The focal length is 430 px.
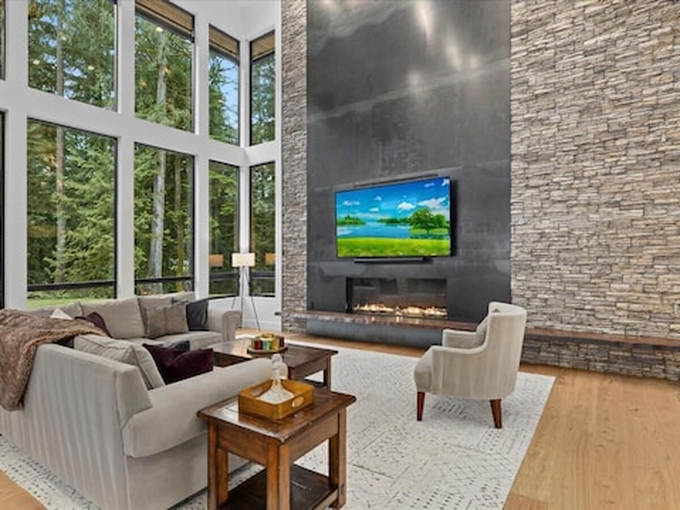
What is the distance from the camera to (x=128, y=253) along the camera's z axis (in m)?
5.95

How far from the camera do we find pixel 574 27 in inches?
180

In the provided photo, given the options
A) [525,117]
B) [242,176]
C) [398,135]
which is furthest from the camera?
[242,176]

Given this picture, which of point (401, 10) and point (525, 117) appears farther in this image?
point (401, 10)

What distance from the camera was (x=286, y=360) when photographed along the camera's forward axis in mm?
3376

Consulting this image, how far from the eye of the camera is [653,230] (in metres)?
4.17

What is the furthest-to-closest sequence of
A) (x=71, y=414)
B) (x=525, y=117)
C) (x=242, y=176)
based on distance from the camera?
(x=242, y=176)
(x=525, y=117)
(x=71, y=414)

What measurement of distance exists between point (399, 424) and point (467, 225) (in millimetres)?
2910

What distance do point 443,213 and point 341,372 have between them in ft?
7.66

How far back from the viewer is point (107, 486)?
76.5 inches

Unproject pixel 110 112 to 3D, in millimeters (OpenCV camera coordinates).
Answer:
(-3065, -1896, 5758)

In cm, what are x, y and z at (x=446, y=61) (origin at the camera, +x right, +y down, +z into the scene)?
(136, -247, 541)

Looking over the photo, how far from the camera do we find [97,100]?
5750 millimetres

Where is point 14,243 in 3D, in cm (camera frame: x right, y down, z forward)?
(-362, -13, 484)

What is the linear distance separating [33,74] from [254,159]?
3.30 m

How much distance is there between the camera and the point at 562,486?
2.25 m

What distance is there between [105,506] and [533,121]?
200 inches

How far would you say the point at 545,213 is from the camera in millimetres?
4734

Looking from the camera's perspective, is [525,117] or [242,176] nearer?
[525,117]

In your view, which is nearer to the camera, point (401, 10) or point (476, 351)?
point (476, 351)

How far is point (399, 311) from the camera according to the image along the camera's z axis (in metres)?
5.83

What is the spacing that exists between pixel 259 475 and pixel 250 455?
0.55 meters

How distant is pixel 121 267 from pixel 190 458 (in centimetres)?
450
